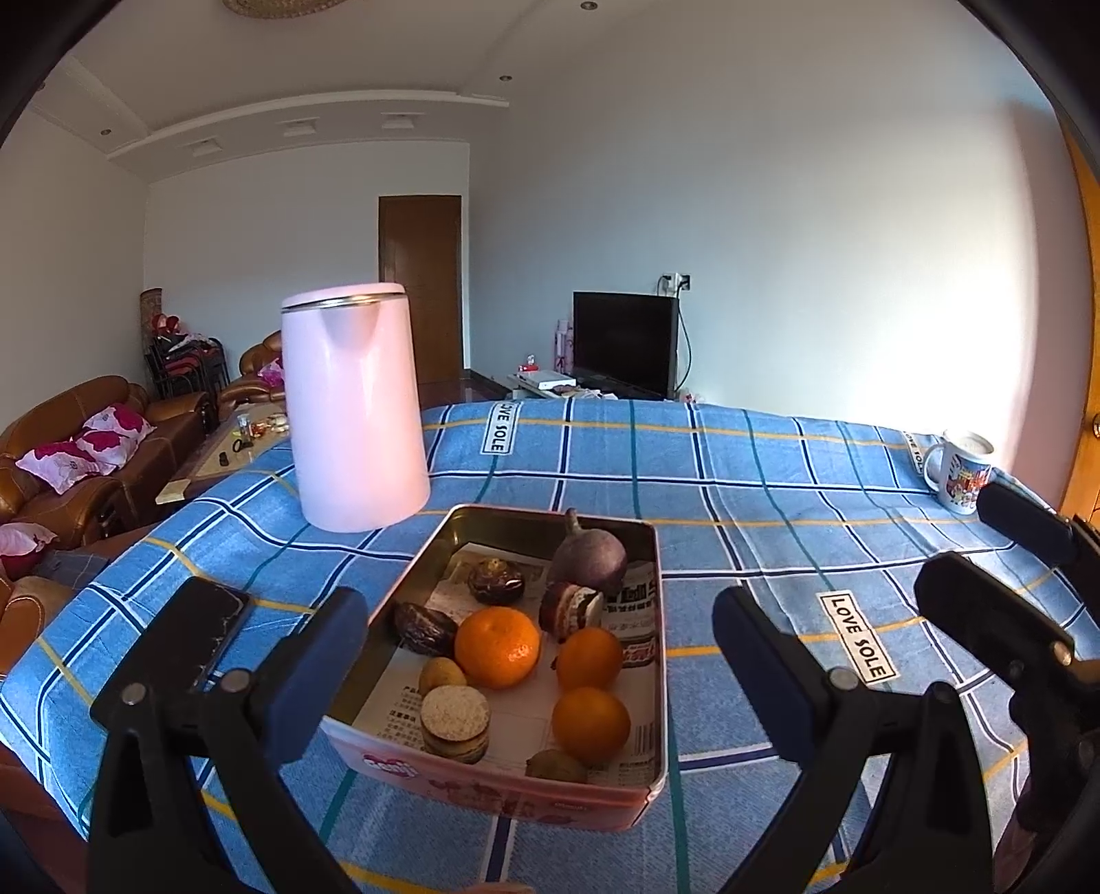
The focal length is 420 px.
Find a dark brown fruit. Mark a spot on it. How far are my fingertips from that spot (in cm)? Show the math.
Where the fingertips would meet: pixel (537, 579), depth ≈ 13.1 cm
Dark brown fruit: pixel (590, 557), depth ≈ 26.3 cm
Ahead = object depth − fingertip depth = 26.3 − 13.1 = 13.2 cm
Right of the fingertips ≈ 3.3 cm
Down from the fingertips ≈ 2.1 cm
Distance = √(ahead² + right² + down²) = √(13.2² + 3.3² + 2.1²) = 13.8 cm
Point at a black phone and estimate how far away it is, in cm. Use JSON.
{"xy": [204, 603], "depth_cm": 22.9}
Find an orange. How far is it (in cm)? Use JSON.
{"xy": [498, 641], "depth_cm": 20.4}
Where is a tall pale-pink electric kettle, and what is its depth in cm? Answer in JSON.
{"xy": [353, 405], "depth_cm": 32.6}
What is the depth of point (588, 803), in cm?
12.2
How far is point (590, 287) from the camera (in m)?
2.341
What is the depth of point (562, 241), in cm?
248.8
